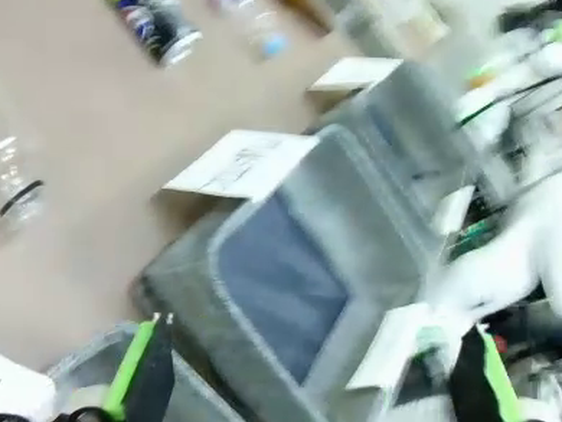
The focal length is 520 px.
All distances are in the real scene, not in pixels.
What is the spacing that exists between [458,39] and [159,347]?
2.574 meters

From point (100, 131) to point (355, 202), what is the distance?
0.303 meters

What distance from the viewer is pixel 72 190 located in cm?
42.6

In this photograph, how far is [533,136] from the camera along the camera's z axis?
2.422 m

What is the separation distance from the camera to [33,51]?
451mm

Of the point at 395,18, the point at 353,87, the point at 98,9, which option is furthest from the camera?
the point at 395,18

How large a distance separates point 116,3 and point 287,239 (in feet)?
1.105

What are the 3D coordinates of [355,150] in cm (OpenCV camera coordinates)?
(8.4, -6.8, 58.3)

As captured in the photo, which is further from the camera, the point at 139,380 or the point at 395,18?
the point at 395,18

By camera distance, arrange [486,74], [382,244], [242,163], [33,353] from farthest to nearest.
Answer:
1. [486,74]
2. [382,244]
3. [242,163]
4. [33,353]

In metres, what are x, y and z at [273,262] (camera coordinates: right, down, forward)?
(-0.008, 0.055, 0.549)

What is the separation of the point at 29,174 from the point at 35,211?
3.4 cm

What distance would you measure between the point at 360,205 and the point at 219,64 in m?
0.251

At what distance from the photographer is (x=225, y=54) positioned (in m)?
0.662

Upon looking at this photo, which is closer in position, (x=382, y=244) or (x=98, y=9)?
(x=98, y=9)

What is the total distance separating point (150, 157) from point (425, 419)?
71.3 centimetres

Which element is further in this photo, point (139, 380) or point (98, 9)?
point (98, 9)

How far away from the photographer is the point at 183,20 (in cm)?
55.7

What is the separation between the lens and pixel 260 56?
0.719m

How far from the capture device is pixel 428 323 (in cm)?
88.3

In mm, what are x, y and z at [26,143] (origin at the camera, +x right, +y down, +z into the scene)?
(-218, -58, 410)

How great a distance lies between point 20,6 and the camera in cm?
45.7

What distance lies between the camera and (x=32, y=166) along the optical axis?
15.98 inches
